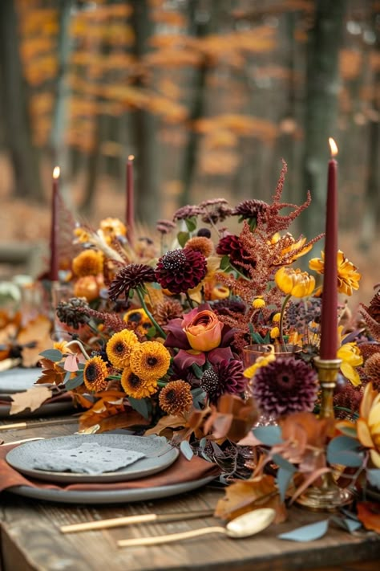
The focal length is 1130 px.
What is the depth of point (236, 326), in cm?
173.7
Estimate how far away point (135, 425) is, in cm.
189.5
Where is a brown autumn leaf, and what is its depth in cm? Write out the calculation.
Position in the image: (251, 498)
Opposite edges: (217, 503), (279, 495)
Apparent size = √((279 - 217)² + (503 - 495)²) = 63 px
Actual size ≈ 8.1 cm
Depth = focal length × actual size / apparent size = 1130 × 8.1 / 63 = 145.3 cm
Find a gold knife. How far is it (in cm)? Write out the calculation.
Position in the image: (135, 520)
Opposite edges: (59, 528), (213, 512)
Apparent size = √((213 - 59)² + (528 - 512)²) = 155 px
Actual size ≈ 19.9 cm
Depth = focal length × actual size / apparent size = 1130 × 19.9 / 155 = 145.1 cm
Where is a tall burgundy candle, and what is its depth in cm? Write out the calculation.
Position in the image: (330, 264)
Opposite edges: (327, 359), (332, 139)
Apparent size = √((332 - 327)² + (359 - 139)²) = 220 px
Actual size ≈ 28.0 cm
Depth = focal length × actual size / apparent size = 1130 × 28.0 / 220 = 143.8 cm
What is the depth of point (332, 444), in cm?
143.2
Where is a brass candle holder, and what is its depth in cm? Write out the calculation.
Position in the image: (327, 485)
Opposite edges: (324, 511), (327, 360)
Apparent size = √((327 - 324)² + (511 - 360)²) = 151 px
Actual size ≈ 19.7 cm
Depth = focal length × actual size / apparent size = 1130 × 19.7 / 151 = 147.4 cm
